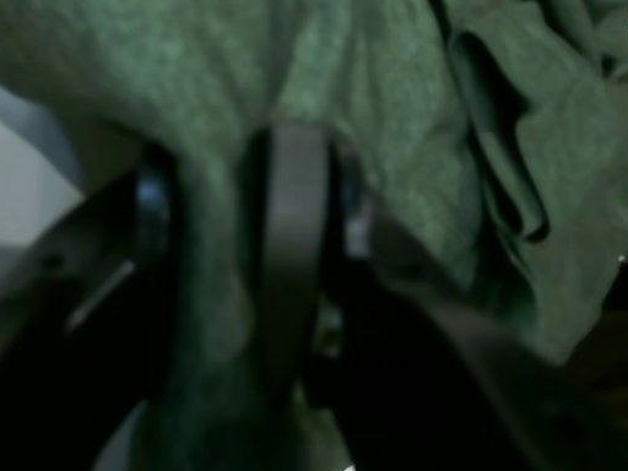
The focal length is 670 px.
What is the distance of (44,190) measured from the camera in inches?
4.90

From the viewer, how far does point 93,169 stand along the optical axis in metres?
0.123

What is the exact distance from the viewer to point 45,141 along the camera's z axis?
0.407 feet

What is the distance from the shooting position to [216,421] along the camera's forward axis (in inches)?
3.87

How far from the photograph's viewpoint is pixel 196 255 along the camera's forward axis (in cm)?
9.5
